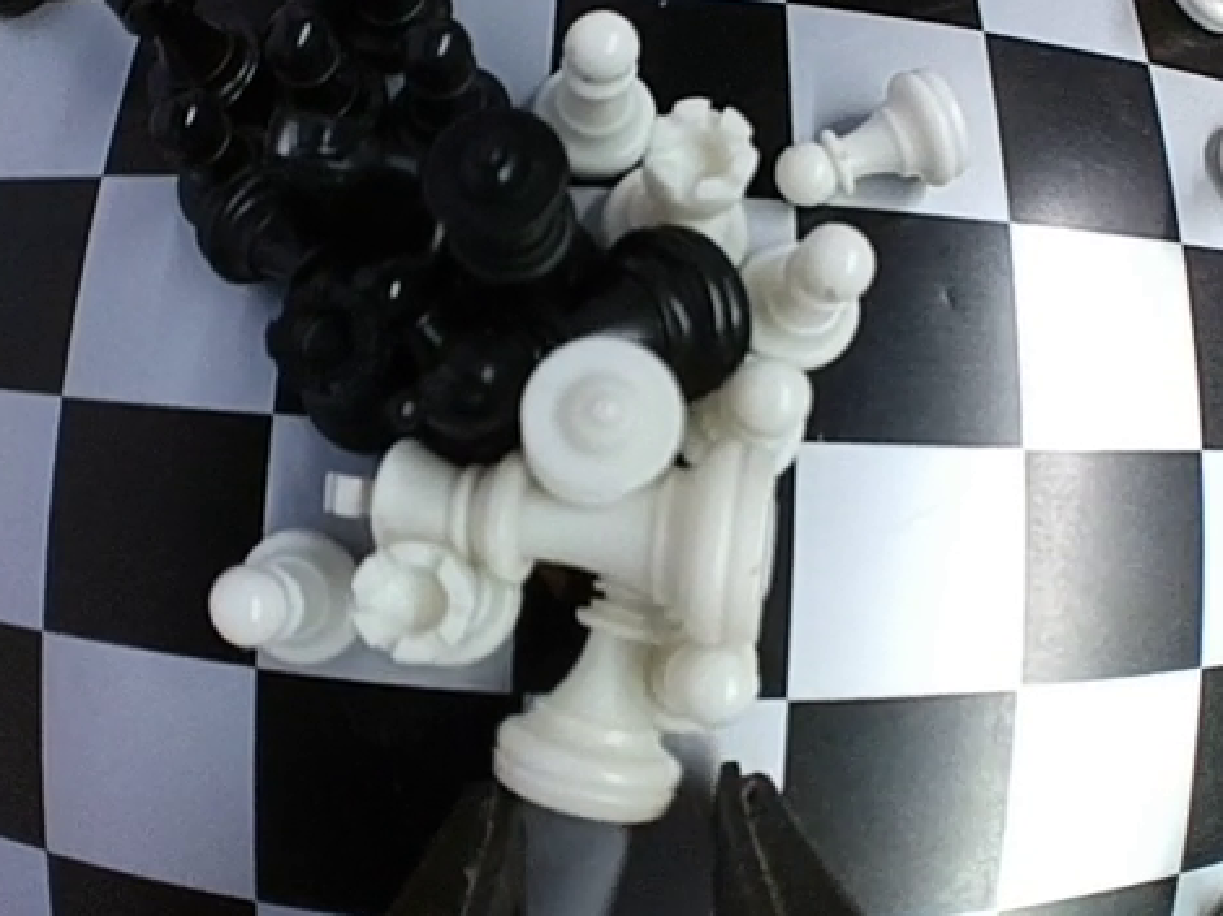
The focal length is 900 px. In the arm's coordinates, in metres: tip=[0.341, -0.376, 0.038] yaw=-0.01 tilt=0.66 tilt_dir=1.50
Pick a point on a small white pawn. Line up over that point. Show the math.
Small white pawn: at (914, 136)
Where the gripper would land: (621, 815)
Error right in the image ≈ 0.037 m
Error up in the image ≈ 0.079 m
Image right, in the arm's axes = (cos(yaw), sin(yaw)) = (cos(-0.01), sin(-0.01)) = (1.000, -0.010)
Image up, in the arm's axes = (-sin(yaw), cos(yaw)) = (0.010, 1.000)
Move = error right × image right + error up × image up = 0.037 × (1.000, -0.010) + 0.079 × (0.010, 1.000) = (0.038, 0.079) m
New position = tip + move = (0.341, -0.376) + (0.038, 0.079) = (0.379, -0.297) m
Length of the move = √(0.038² + 0.079²) = 0.088 m
Lined up to begin with (within 0.02 m)? 0.088 ≥ 0.02, so no
